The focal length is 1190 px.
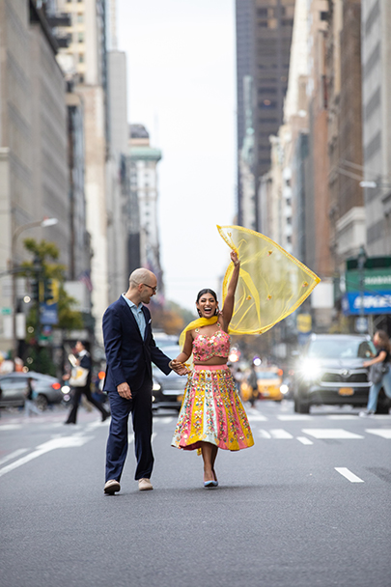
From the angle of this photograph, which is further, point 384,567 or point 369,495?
point 369,495

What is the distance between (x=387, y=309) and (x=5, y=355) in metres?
21.0

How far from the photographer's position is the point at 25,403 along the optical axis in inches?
1542

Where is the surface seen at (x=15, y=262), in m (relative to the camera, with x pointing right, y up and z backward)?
(-10.14, 1.77, -67.44)

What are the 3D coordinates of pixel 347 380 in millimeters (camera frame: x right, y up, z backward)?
(3299, -1901, -25984)

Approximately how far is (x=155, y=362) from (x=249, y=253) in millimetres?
1591

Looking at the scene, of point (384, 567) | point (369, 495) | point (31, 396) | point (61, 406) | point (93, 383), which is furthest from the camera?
point (93, 383)

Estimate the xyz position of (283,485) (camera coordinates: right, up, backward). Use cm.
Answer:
(78, -171, -1066)

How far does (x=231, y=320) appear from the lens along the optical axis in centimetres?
1105

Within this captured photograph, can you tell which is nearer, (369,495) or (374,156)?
(369,495)

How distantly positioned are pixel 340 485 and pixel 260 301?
79.7 inches

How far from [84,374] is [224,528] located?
18.2 meters

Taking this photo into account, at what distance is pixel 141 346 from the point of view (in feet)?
34.0

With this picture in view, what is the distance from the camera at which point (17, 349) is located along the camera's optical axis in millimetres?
70938

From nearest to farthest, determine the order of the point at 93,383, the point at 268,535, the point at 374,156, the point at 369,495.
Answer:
the point at 268,535 → the point at 369,495 → the point at 93,383 → the point at 374,156

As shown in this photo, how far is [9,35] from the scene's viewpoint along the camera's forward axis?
230 ft

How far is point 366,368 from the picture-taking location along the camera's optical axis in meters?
26.2

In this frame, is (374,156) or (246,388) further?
(374,156)

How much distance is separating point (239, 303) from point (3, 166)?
188 ft

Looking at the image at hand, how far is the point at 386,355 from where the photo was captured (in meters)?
25.6

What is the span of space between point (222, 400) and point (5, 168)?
5833 centimetres

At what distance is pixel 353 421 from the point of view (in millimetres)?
22656

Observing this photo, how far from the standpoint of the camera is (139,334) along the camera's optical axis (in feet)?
33.9
